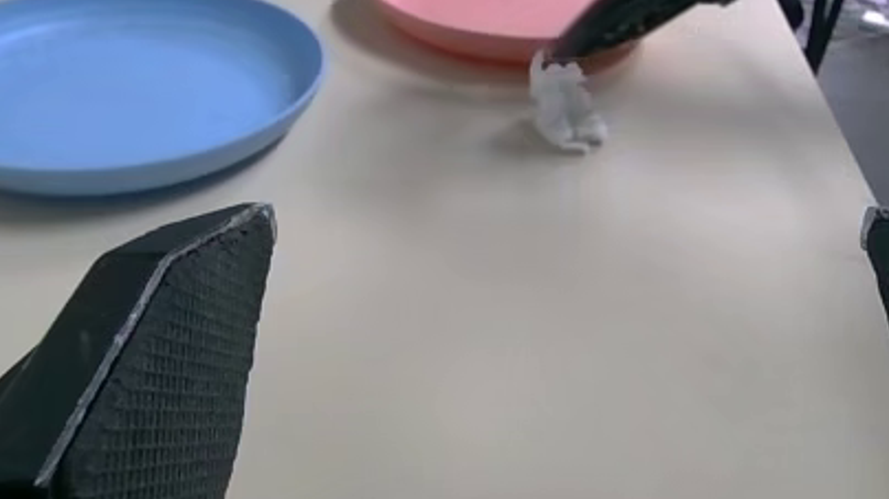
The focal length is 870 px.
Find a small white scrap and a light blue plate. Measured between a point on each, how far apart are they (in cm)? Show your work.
Small white scrap: at (568, 122), depth ≈ 41.7 cm
Light blue plate: at (119, 89), depth ≈ 41.9 cm
Difference in the image plane ≈ 21.8 cm
Depth difference = 41.9 - 41.7 = 0.2 cm
Distance = √(difference in the image plane² + depth difference²) = √(21.8² + 0.2²) = 21.8 cm
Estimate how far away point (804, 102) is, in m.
0.468
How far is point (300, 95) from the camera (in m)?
0.411
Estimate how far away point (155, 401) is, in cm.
7.1
